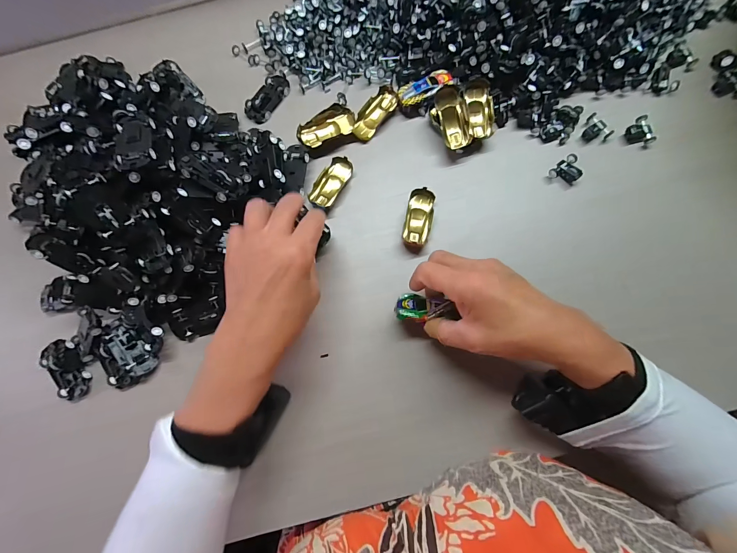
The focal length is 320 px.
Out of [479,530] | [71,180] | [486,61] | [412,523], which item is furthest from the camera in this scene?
[486,61]

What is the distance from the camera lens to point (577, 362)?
229mm

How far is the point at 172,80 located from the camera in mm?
367

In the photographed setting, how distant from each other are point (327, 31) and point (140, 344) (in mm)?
407

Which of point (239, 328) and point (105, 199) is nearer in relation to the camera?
point (239, 328)

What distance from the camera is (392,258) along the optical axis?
1.136ft

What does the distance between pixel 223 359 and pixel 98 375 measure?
19.9 cm

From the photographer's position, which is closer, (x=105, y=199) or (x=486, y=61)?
(x=105, y=199)

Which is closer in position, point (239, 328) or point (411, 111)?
point (239, 328)

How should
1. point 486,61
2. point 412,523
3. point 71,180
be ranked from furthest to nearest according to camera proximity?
point 486,61, point 71,180, point 412,523

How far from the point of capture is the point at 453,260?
0.879ft

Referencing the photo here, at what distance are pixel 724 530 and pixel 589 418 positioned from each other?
0.082 m

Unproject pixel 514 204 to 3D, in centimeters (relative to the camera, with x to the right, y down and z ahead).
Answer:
(16.2, -7.9, 35.5)

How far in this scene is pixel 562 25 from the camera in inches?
13.82

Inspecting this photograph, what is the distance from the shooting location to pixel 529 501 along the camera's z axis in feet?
0.678

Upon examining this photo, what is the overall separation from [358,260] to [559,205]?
23.3 centimetres

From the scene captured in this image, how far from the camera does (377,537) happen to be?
0.724 ft

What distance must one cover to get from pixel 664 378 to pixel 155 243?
43.8 centimetres

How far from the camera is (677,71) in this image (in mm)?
382

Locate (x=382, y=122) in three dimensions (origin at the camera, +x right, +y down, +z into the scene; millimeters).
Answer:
(16, -180, 376)

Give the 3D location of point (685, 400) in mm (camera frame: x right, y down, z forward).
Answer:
(237, 93, 241)

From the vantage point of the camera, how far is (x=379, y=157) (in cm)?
37.0

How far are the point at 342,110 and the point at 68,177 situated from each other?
0.258 m
